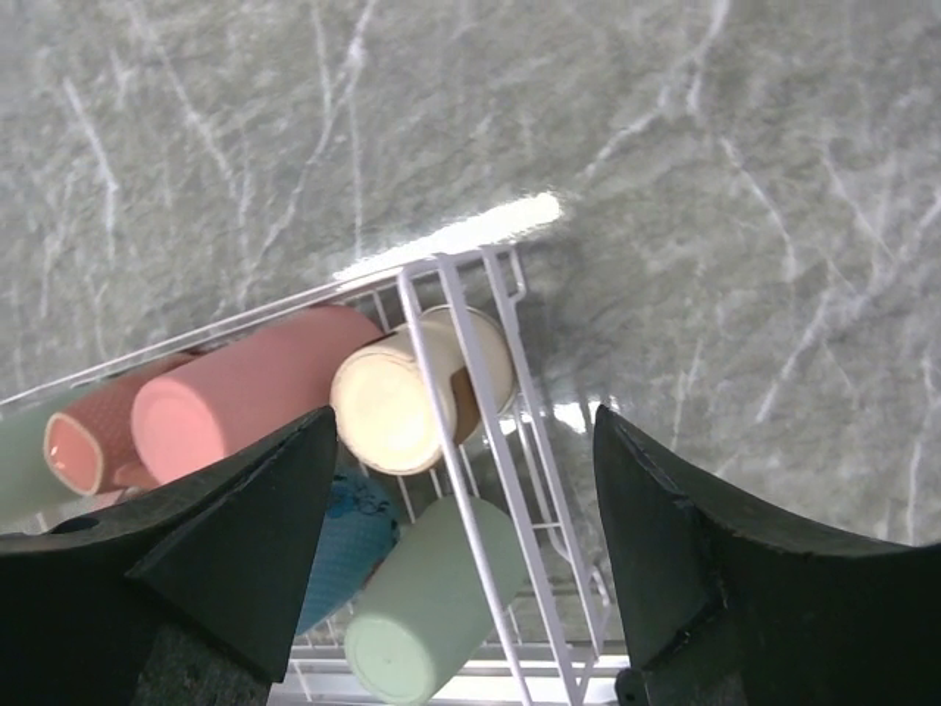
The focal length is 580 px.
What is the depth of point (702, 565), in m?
0.074
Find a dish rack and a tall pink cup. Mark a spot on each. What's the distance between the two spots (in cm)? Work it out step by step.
Dish rack: pixel (540, 658), depth ~ 42.7 cm
Tall pink cup: pixel (213, 405), depth ~ 25.5 cm
Difference across the image ~ 26.1 cm
Depth difference = 42.7 - 25.5 = 17.2 cm
Distance = sqrt(difference across the image**2 + depth difference**2) = sqrt(26.1**2 + 17.2**2) = 31.3 cm
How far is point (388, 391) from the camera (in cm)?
26.6
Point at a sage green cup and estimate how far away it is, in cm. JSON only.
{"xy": [422, 621], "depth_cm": 27.4}
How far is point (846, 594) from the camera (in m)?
0.047
